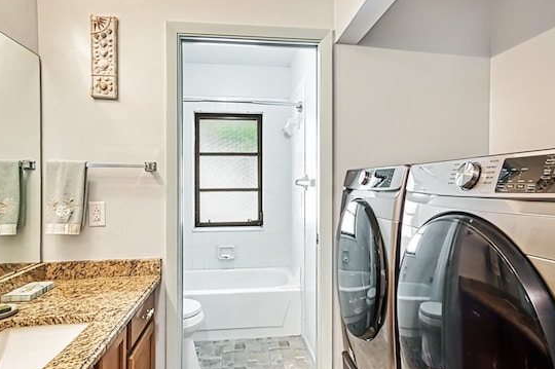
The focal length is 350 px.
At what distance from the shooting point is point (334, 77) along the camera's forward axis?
192 cm

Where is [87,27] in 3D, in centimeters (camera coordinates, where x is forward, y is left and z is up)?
(179, 96, 80)

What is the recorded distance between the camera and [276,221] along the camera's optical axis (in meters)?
3.82

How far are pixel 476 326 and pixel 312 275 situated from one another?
1.86 m

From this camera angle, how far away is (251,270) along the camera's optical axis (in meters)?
3.73

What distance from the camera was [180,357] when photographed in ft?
6.12

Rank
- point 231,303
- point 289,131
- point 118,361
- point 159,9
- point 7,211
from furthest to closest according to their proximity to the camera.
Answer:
point 289,131, point 231,303, point 159,9, point 7,211, point 118,361

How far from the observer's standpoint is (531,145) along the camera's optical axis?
5.83 ft

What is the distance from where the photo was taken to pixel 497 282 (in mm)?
750

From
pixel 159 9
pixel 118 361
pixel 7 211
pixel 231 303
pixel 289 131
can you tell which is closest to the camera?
pixel 118 361

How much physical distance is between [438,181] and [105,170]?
1.57m

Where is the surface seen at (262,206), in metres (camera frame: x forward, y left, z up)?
(3.82, 0.16, -0.23)

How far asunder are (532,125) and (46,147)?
247 centimetres

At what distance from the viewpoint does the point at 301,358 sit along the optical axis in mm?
2661

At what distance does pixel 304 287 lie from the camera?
9.65 ft

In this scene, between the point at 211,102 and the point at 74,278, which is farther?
the point at 211,102

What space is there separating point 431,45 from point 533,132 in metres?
0.72

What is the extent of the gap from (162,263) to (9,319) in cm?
68

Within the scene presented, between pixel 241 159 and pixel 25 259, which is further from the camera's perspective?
pixel 241 159

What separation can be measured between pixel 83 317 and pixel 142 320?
0.33 metres

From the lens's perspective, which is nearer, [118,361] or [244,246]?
[118,361]

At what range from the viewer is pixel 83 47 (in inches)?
70.7

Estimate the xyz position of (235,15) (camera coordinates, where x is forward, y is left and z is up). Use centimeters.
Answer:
(187, 22, 90)
